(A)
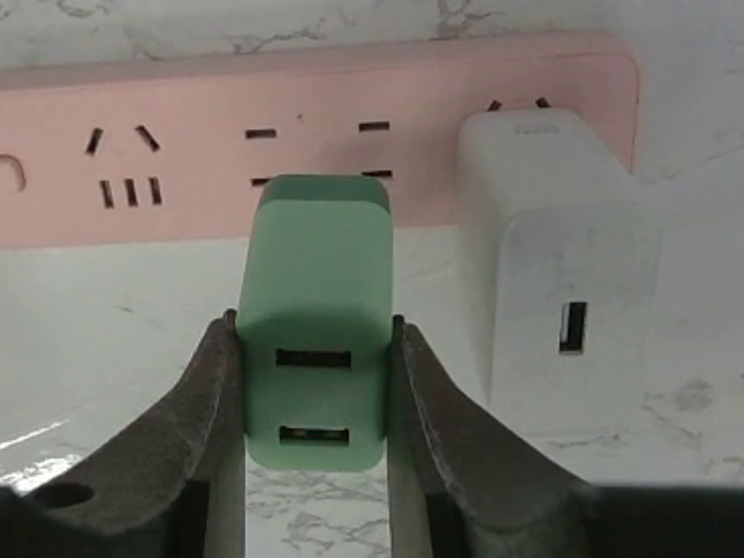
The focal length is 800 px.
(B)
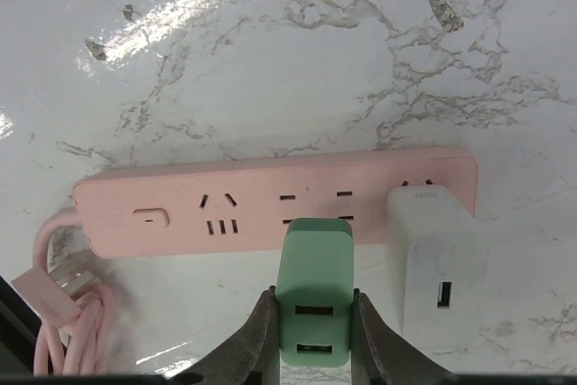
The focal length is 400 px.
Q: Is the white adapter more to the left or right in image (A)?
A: right
